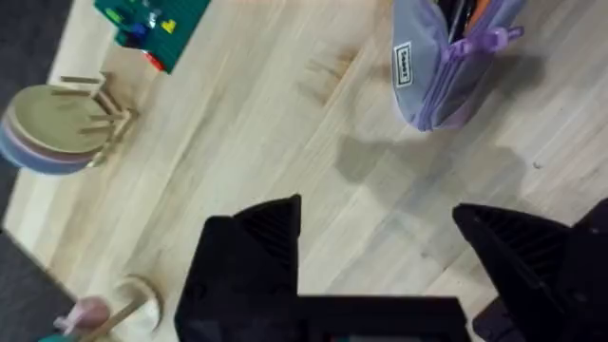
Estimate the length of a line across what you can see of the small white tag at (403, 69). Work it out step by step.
Physical span ≈ 3.9 cm
Opposite edges: (402, 44), (404, 86)
Span in pixels = √((404 - 402)² + (86 - 44)²) = 42 px
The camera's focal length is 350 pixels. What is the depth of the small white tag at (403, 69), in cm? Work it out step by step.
Depth = focal length × physical span / span in pixels = 350 × 3.9 / 42 = 32.5 cm
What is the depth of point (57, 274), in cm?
65.3
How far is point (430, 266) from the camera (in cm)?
41.4
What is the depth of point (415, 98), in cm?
32.1
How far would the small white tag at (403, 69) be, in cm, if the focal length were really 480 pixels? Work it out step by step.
Depth = focal length × physical span / span in pixels = 480 × 3.9 / 42 = 44.6 cm
